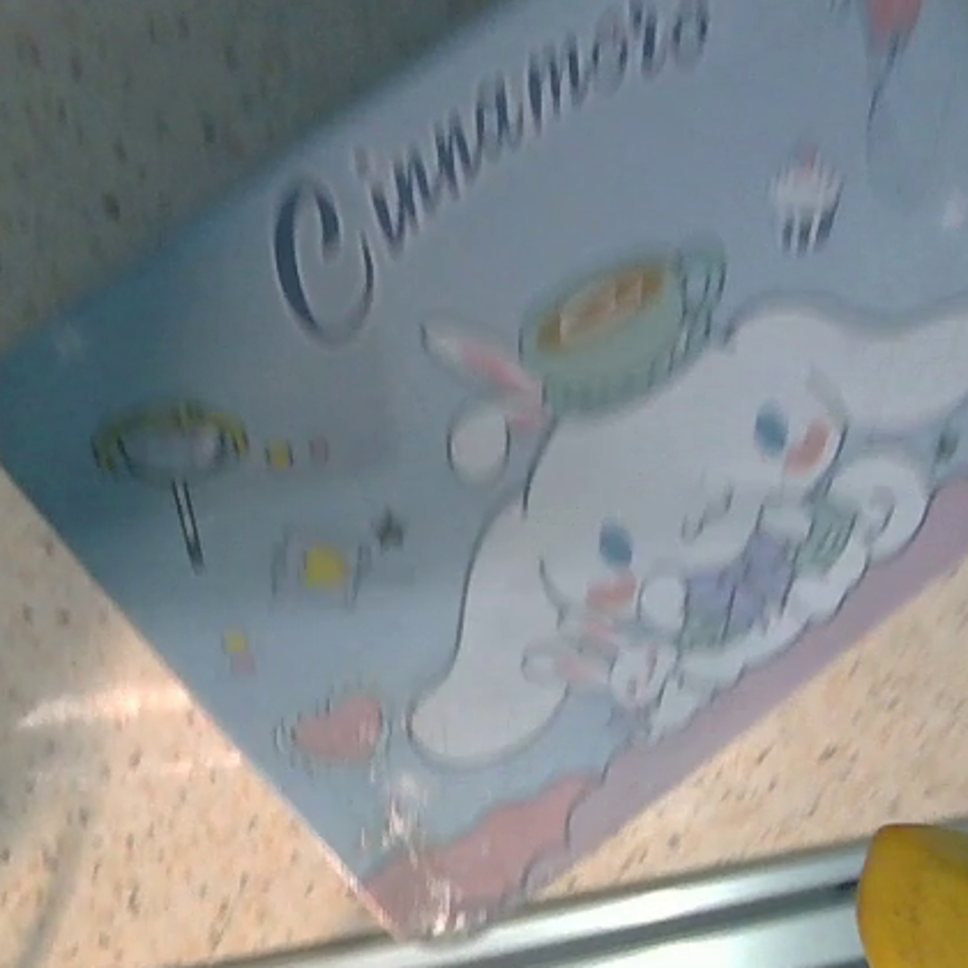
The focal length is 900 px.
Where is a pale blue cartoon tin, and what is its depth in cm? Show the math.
Location: (584, 448)
Edges: (373, 92), (822, 666)
Size in pixels = √((822 - 373)² + (666 - 92)²) = 729 px
True size ≈ 12.8 cm
Distance = focal length × true size / size in pixels = 900 × 12.8 / 729 = 15.8 cm
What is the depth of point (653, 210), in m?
0.144
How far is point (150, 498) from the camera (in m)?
0.137
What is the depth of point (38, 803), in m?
0.220
